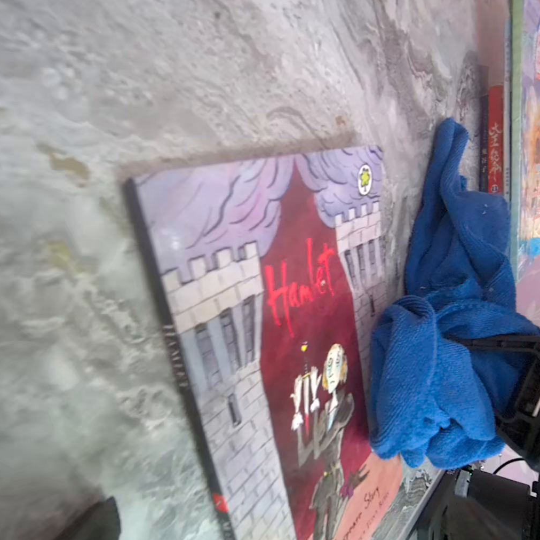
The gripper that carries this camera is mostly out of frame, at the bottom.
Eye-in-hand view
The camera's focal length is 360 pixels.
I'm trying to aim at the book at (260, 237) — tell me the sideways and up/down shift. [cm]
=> left: 0.9, up: 5.1
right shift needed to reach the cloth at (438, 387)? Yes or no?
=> Yes
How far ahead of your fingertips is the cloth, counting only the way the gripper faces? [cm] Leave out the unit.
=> 9.4
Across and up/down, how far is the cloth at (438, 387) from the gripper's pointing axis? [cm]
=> right: 8.4, down: 3.3
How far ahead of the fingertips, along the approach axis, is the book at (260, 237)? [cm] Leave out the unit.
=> 7.1
